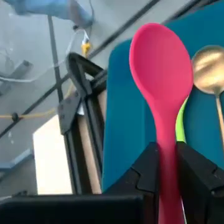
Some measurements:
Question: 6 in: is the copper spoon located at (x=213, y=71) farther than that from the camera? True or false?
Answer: True

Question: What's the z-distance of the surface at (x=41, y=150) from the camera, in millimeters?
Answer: 413 mm

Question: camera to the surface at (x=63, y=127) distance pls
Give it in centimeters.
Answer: 35.0 cm

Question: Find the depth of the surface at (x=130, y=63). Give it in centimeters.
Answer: 10.9 cm

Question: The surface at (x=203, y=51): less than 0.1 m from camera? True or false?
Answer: False

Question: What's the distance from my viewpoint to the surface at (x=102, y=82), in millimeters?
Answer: 327 mm

